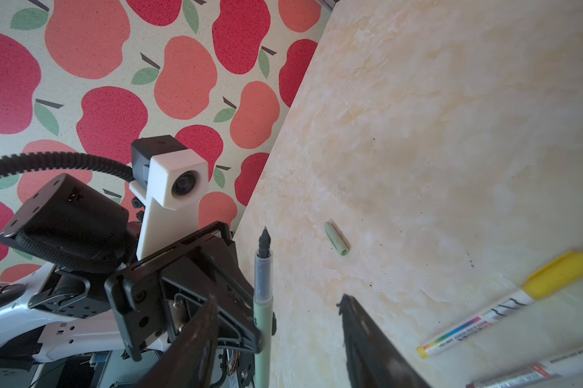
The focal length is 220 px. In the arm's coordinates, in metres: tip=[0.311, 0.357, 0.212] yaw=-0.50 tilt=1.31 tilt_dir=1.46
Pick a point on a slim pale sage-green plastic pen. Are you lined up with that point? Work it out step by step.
Slim pale sage-green plastic pen: pixel (264, 298)
Where the gripper would land, going straight down: (465, 329)
Error right in the picture ~ -0.028 m
Error up in the picture ~ 0.009 m
Picture right, in the arm's axes = (cos(yaw), sin(yaw)) = (cos(-0.50), sin(-0.50)) = (0.878, -0.479)
Picture up, in the arm's axes = (-sin(yaw), cos(yaw)) = (0.479, 0.878)
Move = error right * picture right + error up * picture up = -0.028 * (0.878, -0.479) + 0.009 * (0.479, 0.878) = (-0.020, 0.021) m
Target = tip + move = (0.311, 0.357) + (-0.020, 0.021) = (0.291, 0.378) m
Length of the move = sqrt((-0.020)**2 + 0.021**2) = 0.029 m
Lined up (within 0.02 m)? 0.029 >= 0.02, so no
